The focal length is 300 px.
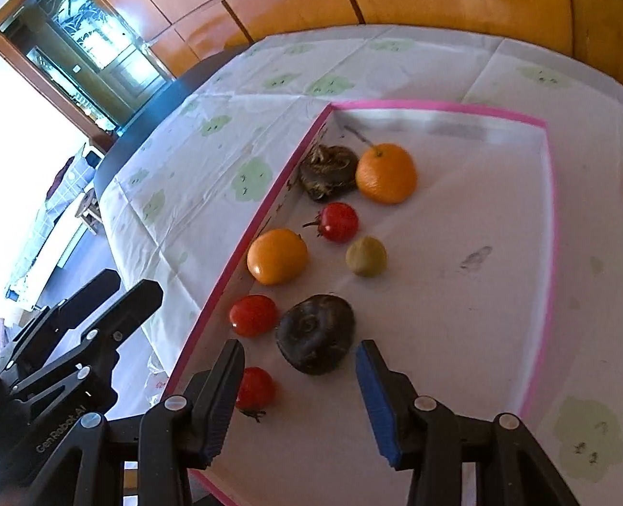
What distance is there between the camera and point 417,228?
0.586ft

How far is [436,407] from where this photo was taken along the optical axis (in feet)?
0.238

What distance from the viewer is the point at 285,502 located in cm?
12.4

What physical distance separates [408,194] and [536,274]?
9.5 cm

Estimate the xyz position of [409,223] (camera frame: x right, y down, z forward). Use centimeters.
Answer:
(6.3, -2.0, 18.3)

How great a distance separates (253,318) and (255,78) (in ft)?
1.383

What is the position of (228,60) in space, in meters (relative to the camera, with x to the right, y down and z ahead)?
(-0.193, -0.467, 0.584)

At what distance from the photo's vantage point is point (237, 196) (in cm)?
27.4

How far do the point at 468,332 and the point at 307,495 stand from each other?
126 millimetres

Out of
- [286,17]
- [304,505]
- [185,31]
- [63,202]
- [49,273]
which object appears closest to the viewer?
[304,505]

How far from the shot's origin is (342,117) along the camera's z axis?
0.796 feet

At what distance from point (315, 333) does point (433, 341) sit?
6.3 cm

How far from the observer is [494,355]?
12.5 cm

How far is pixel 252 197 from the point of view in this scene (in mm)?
264

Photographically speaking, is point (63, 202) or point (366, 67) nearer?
point (366, 67)

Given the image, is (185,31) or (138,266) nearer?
(138,266)

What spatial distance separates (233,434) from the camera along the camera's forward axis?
157mm

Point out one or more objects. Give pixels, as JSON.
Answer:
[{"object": "pink-rimmed tray", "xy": [551, 202]}]
